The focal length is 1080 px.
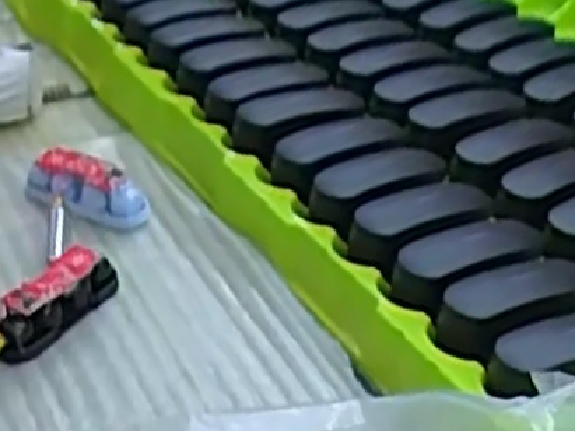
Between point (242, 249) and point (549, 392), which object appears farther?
point (242, 249)

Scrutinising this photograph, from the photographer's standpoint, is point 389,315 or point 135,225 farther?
point 135,225

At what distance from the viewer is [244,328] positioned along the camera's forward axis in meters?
0.416

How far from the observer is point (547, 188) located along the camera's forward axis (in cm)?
45.3

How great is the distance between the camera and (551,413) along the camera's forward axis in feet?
1.013

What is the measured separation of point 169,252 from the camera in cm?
45.8

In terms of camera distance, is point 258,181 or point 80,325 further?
point 258,181

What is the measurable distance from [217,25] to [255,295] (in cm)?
18.4

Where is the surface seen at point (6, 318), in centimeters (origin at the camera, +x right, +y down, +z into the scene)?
(-10.4, 3.8, 39.9)

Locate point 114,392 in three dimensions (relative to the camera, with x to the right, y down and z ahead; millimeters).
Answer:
(-63, 64, 390)

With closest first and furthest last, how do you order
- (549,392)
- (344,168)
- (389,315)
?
1. (549,392)
2. (389,315)
3. (344,168)

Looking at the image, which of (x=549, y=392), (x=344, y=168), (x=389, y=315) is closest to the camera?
(x=549, y=392)

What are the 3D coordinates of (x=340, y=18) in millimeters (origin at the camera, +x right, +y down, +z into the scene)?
(29, -106, 584)

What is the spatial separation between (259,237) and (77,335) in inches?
3.46

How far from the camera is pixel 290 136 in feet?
1.519

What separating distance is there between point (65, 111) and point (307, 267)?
181mm

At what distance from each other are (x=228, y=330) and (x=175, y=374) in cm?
3.0

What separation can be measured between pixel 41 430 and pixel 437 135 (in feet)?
0.712

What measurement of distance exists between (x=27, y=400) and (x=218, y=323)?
0.078 meters

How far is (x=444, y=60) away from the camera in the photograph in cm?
55.6

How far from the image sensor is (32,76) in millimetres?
532

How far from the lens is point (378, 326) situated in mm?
391

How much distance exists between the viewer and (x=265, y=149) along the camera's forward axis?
47.6cm
